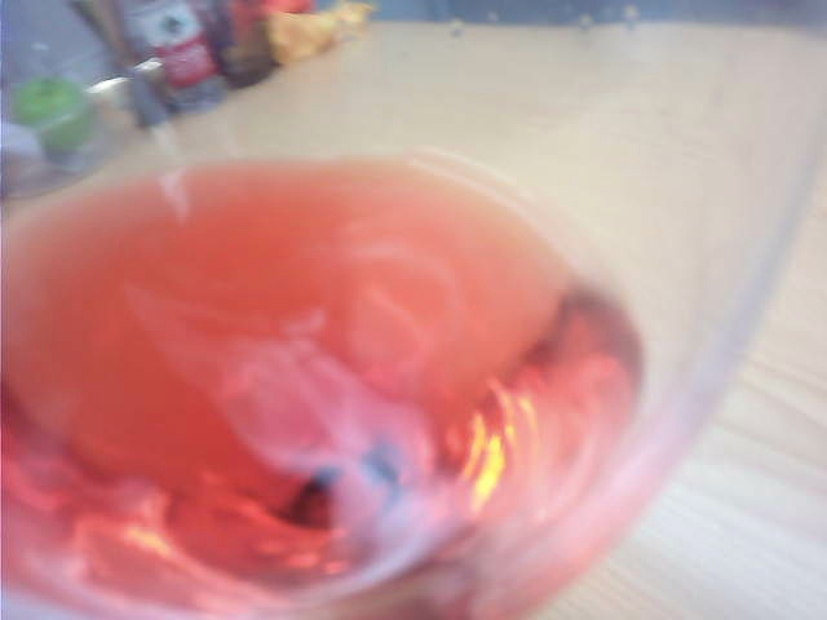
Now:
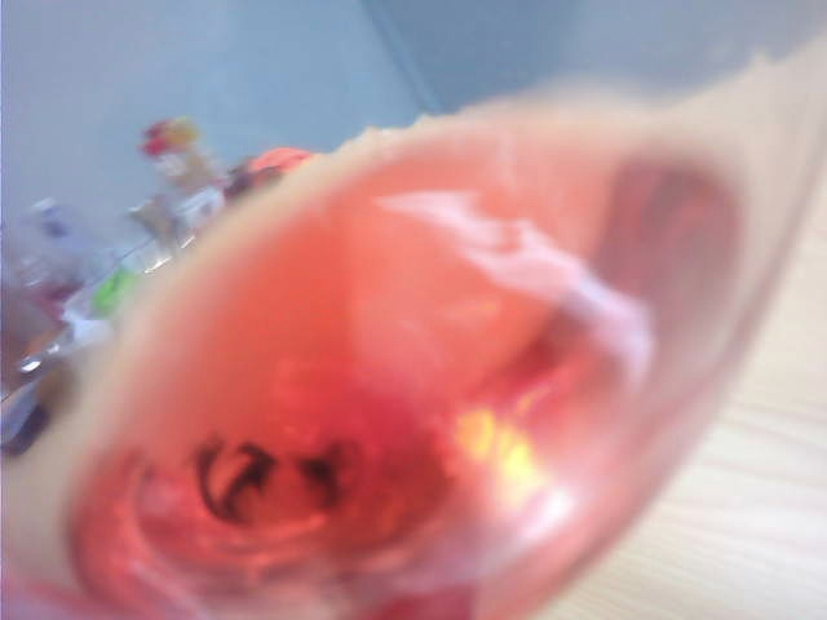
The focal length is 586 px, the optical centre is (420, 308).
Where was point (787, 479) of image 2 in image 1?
[754, 444]
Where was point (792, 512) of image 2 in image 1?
[753, 479]
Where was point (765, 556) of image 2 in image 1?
[713, 519]
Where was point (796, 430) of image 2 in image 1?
[775, 395]
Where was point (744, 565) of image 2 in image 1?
[687, 523]
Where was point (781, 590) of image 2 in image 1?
[723, 560]
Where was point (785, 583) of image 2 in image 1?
[729, 553]
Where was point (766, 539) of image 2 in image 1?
[718, 501]
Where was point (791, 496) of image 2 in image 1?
[755, 462]
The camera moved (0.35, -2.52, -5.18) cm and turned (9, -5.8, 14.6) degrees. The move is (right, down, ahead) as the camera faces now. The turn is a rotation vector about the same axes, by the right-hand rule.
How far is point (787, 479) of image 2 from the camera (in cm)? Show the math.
Match in image 1: (754, 444)
Lens distortion: small
Without the rotation = (754, 444) rotated by (-9, 5.8, -14.6) degrees = (893, 449)
Parallax in x = 893 - 787 = 106 px
Pixels from centre = 893 - 420 = 473 px
Depth = (focal length × move right - pixels from centre × move ahead) / parallax = (586 × 0.35 - 473 × (-5.18)) / 106 = (205.1 - (-2450.14)) / 106 = 2655.24 / 106 = 25.0 cm
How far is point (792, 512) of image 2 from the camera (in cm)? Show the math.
Match in image 1: (753, 479)
Lens distortion: small
Without the rotation = (753, 479) rotated by (-9, 5.8, -14.6) degrees = (906, 488)
Parallax in x = 906 - 792 = 114 px
Pixels from centre = 906 - 420 = 486 px
Depth = (focal length × move right - pixels from centre × move ahead) / parallax = (586 × 0.35 - 486 × (-5.18)) / 114 = (205.1 - (-2517.48)) / 114 = 2722.58 / 114 = 23.9 cm
